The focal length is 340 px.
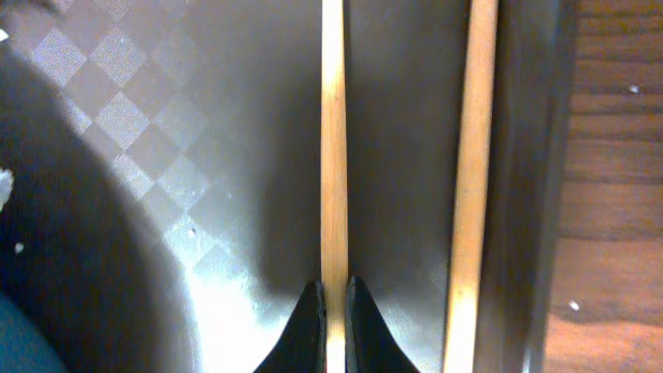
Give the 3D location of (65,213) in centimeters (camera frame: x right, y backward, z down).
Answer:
(-8.2, -10.3, 0.9)

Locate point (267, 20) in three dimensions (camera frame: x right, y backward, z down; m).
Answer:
(-0.017, -0.093, -0.046)

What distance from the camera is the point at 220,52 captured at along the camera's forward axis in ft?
0.310

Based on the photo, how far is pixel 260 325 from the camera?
105mm

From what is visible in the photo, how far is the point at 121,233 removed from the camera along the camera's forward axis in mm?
103

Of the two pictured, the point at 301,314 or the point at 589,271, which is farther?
the point at 589,271

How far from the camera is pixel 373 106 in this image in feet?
0.310

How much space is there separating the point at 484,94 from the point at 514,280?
0.182 ft

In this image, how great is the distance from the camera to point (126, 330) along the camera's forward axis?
10.7 cm

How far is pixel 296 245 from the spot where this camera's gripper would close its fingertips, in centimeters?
2.0

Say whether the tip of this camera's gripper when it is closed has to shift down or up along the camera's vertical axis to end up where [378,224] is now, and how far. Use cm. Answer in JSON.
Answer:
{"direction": "up", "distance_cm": 2.3}

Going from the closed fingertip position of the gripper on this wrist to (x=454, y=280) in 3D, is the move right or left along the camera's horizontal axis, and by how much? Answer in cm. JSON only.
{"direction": "right", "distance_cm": 3.7}

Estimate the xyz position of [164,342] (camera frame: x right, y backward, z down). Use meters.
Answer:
(-0.053, -0.107, 0.051)

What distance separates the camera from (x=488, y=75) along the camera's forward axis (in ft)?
0.300

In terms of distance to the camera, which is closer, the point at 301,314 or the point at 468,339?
the point at 301,314

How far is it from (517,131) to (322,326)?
75mm

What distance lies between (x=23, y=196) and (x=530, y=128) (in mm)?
153

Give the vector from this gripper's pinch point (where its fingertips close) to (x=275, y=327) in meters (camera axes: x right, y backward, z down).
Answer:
(-0.016, -0.010, 0.010)

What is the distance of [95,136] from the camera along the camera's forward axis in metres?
0.100

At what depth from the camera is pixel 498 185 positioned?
3.87 inches

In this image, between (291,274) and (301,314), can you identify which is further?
(291,274)

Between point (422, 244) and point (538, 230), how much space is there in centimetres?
3.4

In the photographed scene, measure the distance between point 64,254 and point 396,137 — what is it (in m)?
0.109

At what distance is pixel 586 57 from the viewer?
0.092 metres
